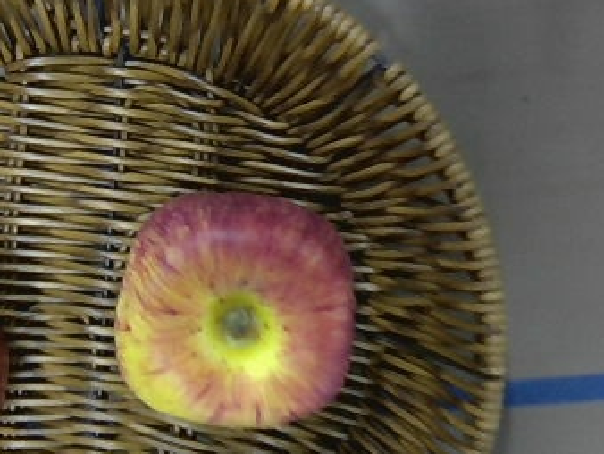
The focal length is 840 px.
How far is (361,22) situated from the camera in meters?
0.26

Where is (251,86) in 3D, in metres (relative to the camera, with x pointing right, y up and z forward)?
(-0.016, 0.043, 0.256)

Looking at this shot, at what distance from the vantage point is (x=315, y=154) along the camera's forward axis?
0.860 ft

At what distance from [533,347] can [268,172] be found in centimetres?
10.9

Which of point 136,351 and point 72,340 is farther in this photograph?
point 72,340

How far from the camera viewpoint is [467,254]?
9.49 inches

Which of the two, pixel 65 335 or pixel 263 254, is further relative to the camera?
pixel 65 335

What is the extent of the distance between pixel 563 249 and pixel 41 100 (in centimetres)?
17.6

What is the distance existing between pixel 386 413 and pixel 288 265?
0.09 metres

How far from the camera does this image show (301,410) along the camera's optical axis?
21.5 cm

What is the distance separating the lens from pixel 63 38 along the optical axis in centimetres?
25.2

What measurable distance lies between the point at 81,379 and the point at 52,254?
0.04 m

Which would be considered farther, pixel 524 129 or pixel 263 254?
pixel 524 129

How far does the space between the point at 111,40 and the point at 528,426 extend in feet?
0.62

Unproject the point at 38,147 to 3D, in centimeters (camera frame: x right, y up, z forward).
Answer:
(-8.3, 2.5, 26.4)

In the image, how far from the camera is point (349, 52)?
22.9 cm

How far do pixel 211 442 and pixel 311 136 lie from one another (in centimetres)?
10.9

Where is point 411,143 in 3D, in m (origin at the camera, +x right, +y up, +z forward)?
(0.032, 0.024, 0.242)

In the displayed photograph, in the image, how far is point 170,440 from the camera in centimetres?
28.1

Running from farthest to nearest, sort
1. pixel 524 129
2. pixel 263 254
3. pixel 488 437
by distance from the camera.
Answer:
1. pixel 524 129
2. pixel 488 437
3. pixel 263 254

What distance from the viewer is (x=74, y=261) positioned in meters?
0.27

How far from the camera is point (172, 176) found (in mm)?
265

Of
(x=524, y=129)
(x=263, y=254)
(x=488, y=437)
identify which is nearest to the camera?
(x=263, y=254)
